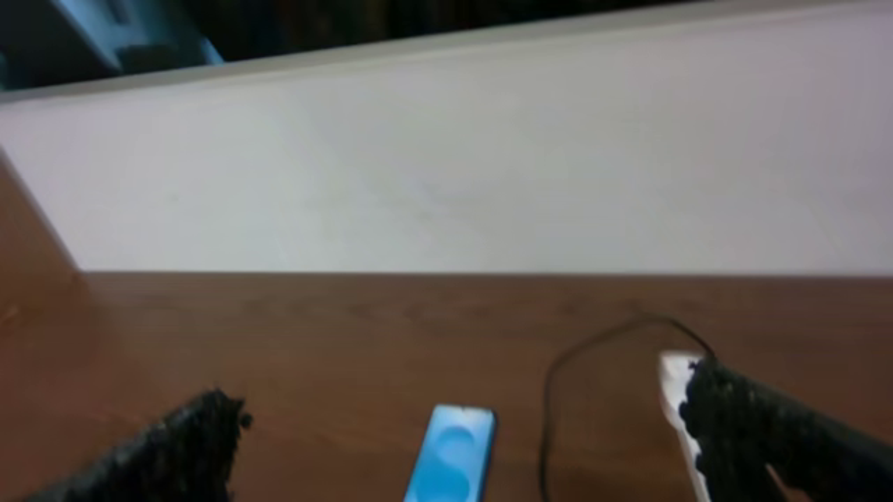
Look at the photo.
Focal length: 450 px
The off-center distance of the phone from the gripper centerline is 1.1 centimeters right.
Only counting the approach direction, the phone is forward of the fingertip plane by 26.8 centimeters.
